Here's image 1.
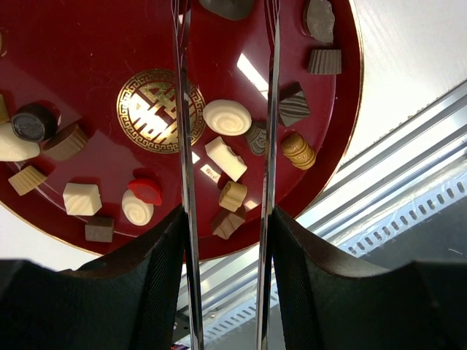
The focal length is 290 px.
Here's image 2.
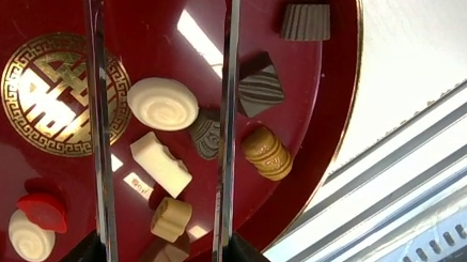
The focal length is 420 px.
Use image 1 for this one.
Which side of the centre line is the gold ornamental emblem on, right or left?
Left
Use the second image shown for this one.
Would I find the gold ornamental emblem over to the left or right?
Left
